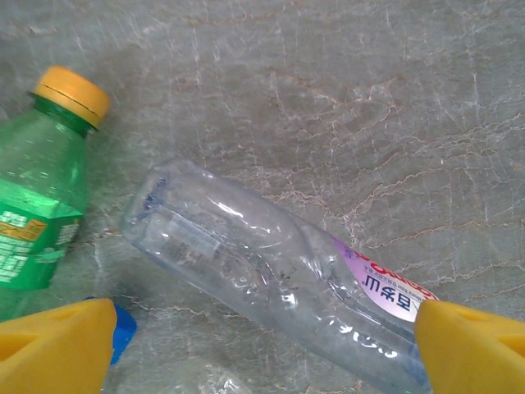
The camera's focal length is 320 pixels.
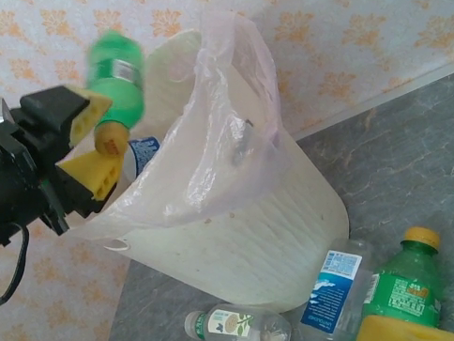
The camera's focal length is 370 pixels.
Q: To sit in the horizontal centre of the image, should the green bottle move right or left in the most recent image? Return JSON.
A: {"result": "left"}
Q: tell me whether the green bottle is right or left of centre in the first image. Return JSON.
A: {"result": "left"}
